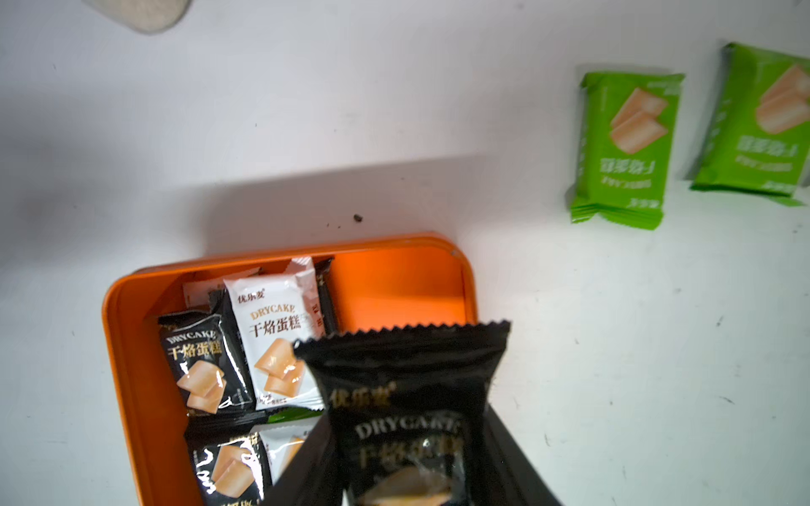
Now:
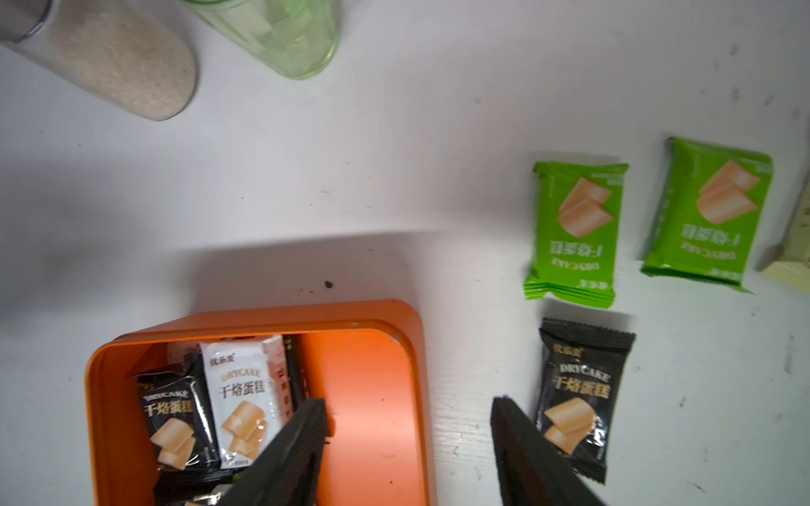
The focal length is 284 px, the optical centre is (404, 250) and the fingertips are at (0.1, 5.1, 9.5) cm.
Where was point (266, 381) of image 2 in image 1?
[302, 316]
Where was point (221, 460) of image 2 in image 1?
[256, 401]
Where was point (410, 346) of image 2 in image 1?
[467, 264]
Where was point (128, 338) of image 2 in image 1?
[147, 271]
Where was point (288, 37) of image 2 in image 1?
out of view
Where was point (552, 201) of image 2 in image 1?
[604, 115]
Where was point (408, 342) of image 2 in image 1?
[466, 260]
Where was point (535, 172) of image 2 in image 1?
[583, 86]
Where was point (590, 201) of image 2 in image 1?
[644, 114]
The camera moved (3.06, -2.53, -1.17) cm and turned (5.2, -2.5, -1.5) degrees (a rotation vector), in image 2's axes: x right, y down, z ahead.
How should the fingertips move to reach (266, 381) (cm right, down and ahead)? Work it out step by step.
Same point in image 1: (302, 316)
Lens distortion: small
Corrected for the turn = (302, 316) rotated by (-5.2, 2.5, 1.5) degrees = (311, 340)
Parallax in x = 311 - 266 = 45 px
Pixels from centre = 311 - 404 = -93 px
Depth = (focal length · move right - pixels from centre · move ahead) / parallax = (284 · 3.06 - (-93) · (-1.17)) / 45 = (869.04 - 108.81) / 45 = 760.23 / 45 = 16.9 cm
Right of the camera ≈ -8.2 cm
Down from the camera ≈ 7.3 cm
Offset = (right, down, depth) - fingertips = (-8.2, 7.3, 16.9) - (0.1, 5.1, 9.5) = (-8.3, 2.2, 7.4) cm
Between the fingers? no
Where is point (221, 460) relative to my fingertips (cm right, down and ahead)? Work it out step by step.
Same point in image 1: (256, 401)
Lens distortion: small
Corrected for the turn = (256, 401) rotated by (-5.2, 2.5, 1.5) degrees = (260, 428)
Parallax in x = 260 - 221 = 39 px
Pixels from centre = 260 - 404 = -144 px
Depth = (focal length · move right - pixels from centre · move ahead) / parallax = (284 · 3.06 - (-144) · (-1.17)) / 39 = (869.04 - 168.48) / 39 = 700.56 / 39 = 18.0 cm
Right of the camera ≈ -11.7 cm
Down from the camera ≈ 12.4 cm
Offset = (right, down, depth) - fingertips = (-11.7, 12.4, 18.0) - (0.1, 5.1, 9.5) = (-11.8, 7.3, 8.5) cm
Between the fingers? no
